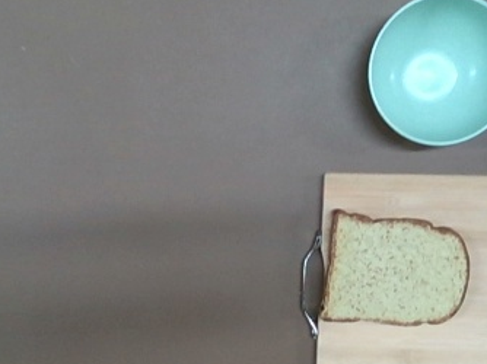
width of the brown wholemeal slice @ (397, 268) more than 8 centimetres? Yes or no?
Answer: Yes.
Using the wrist camera's axes, express the position of the dark crust @ (339, 213) relative to the brown wholemeal slice @ (397, 268) as left/right, up/down and forward/back distances. (Unit: cm)
Answer: Left 6 centimetres / up 6 centimetres / back 1 centimetre.
